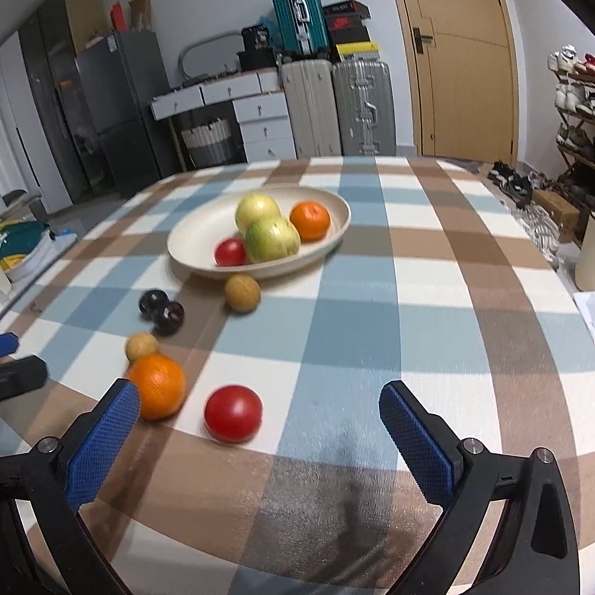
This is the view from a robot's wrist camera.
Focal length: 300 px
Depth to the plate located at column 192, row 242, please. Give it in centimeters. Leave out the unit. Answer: 33.1
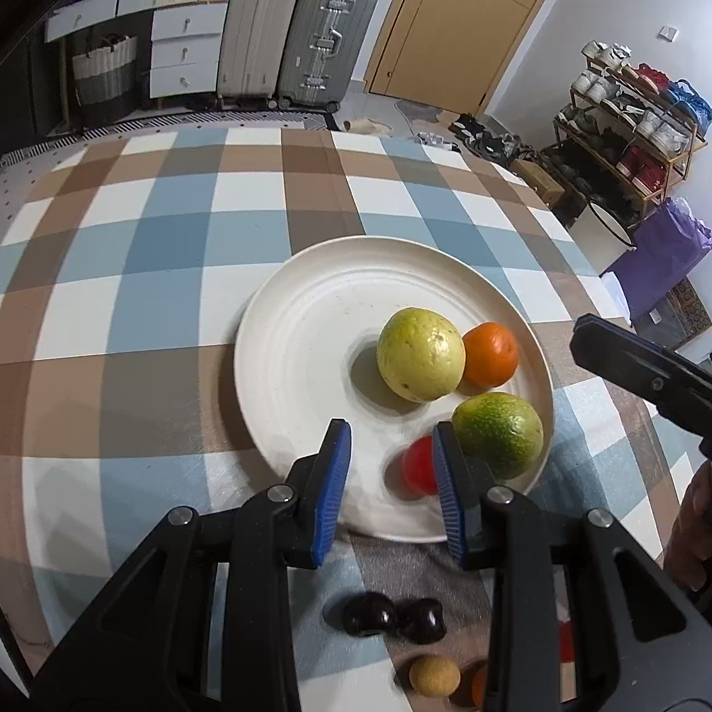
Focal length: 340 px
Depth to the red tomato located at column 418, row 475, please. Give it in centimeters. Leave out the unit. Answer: 15.3
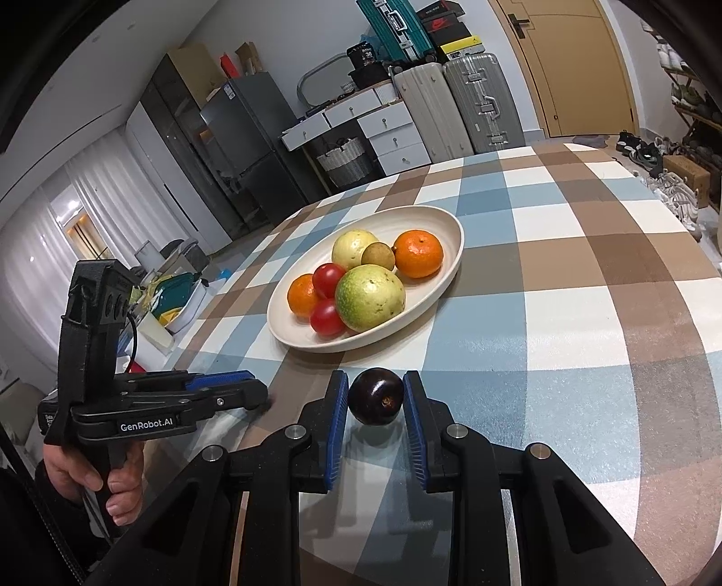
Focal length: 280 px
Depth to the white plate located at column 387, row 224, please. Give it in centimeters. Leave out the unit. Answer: 30.5
